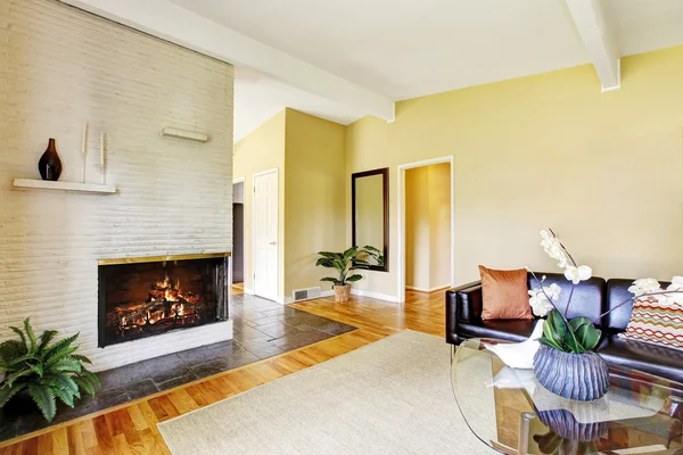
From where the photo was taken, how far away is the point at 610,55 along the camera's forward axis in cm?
282

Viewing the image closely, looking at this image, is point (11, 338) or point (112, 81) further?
point (112, 81)

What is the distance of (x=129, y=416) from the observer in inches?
78.6

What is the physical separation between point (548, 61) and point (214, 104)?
3465mm

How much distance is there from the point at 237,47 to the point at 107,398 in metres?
3.08

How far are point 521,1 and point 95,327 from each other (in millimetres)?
4237

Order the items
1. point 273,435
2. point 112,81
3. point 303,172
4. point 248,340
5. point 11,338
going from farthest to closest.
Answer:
point 303,172
point 248,340
point 112,81
point 11,338
point 273,435

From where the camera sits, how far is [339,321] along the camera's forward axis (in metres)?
4.00

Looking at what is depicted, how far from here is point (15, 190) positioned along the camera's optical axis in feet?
7.49

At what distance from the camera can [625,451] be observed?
3.79 ft

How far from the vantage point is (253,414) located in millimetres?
2014

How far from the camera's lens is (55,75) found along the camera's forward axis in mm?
2424

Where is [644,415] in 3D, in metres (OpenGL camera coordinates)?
(1.23, -0.77, -1.33)

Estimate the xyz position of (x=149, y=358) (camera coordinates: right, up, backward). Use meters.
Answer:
(-1.68, -1.15, -2.87)

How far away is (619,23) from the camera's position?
2.70 m

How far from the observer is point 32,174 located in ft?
7.68

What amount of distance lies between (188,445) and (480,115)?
14.2 feet

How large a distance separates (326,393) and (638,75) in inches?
159

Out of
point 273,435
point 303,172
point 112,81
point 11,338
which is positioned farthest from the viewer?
point 303,172

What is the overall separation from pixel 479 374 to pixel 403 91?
386 cm

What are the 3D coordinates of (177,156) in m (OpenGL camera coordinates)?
(-1.53, 0.66, -3.04)

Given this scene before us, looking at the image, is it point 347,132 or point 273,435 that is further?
point 347,132

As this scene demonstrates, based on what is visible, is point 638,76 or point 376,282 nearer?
point 638,76
